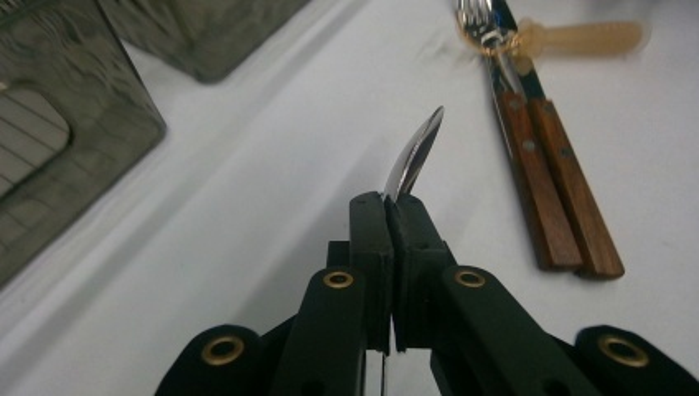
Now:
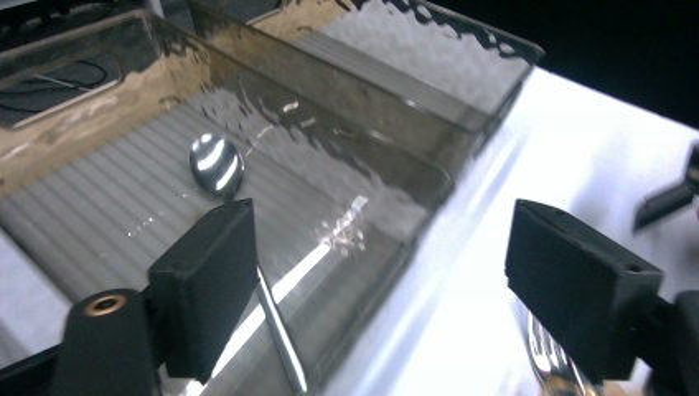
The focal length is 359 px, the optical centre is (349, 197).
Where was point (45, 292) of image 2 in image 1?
out of view
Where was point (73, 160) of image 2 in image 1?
out of view
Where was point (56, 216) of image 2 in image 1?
out of view
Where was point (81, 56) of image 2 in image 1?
out of view
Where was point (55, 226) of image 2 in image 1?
out of view
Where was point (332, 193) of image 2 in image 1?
out of view
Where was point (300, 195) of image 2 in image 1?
out of view
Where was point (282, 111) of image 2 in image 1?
out of view
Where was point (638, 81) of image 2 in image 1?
out of view
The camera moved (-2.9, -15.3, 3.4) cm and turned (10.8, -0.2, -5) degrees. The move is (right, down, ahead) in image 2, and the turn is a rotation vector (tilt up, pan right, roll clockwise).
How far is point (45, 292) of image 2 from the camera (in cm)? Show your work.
Match in image 1: out of view, so can't triangulate
Depth by eye ≈ 19.9 cm
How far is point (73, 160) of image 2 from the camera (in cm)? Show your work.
Match in image 1: out of view, so can't triangulate
Depth by eye ≈ 26.2 cm
